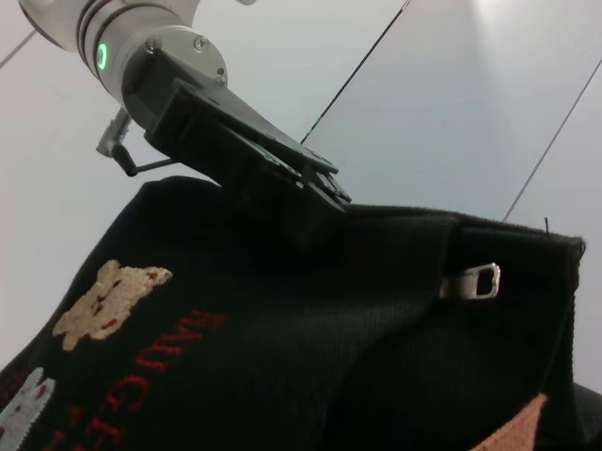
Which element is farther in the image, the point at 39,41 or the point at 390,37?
the point at 390,37

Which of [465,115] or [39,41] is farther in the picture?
[465,115]

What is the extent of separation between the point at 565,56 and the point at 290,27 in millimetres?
395

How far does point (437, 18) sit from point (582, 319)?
0.571 meters

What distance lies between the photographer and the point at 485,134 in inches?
30.63

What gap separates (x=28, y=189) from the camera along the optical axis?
706 mm

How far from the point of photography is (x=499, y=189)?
2.363 ft

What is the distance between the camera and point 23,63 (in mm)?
665

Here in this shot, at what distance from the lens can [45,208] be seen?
0.723m

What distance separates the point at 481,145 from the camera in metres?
0.772

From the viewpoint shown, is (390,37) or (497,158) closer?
(497,158)

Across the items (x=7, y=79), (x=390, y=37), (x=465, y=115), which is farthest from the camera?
(x=390, y=37)

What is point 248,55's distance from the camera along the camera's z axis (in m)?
0.836

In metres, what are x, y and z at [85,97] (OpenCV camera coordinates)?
(-0.276, -0.161, 0.715)

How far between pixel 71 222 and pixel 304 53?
42.9 cm

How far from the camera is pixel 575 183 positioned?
0.682 metres

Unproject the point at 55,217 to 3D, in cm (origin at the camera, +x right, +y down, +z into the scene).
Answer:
(-32.1, -1.2, 73.4)

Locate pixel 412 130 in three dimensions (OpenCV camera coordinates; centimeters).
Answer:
(15.4, -14.3, 83.9)

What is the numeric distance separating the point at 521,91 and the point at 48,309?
70.4cm

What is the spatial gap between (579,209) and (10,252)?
68.5 centimetres

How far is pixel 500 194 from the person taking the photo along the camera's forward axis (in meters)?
0.716

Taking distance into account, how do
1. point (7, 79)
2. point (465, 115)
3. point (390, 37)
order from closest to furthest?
point (7, 79) < point (465, 115) < point (390, 37)

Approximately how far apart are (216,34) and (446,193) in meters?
0.385
